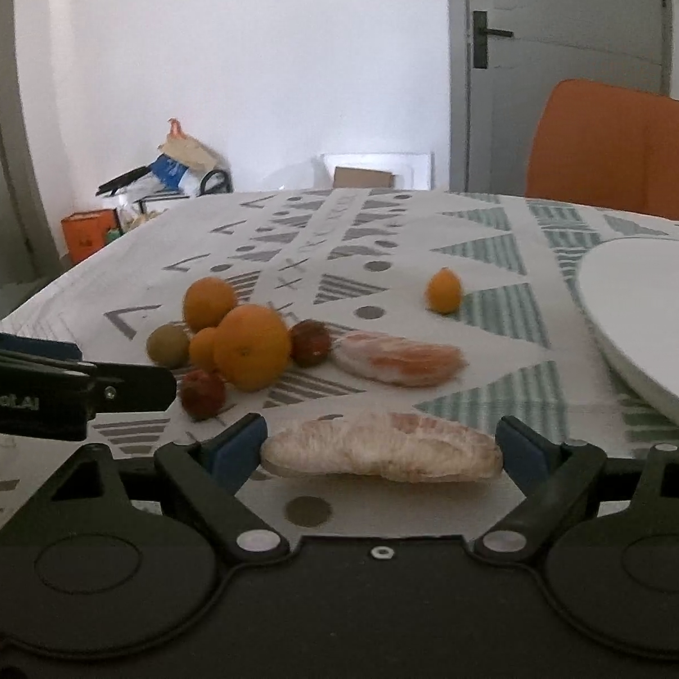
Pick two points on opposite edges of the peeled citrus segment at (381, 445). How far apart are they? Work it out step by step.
Physical size ≈ 2.2 cm
Opposite edges: (380, 477), (384, 411)
Size in pixels = sqrt((384 - 380)^2 + (477 - 411)^2) = 66 px
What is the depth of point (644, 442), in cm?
16.6
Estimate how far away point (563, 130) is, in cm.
58.7
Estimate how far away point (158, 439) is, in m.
0.183
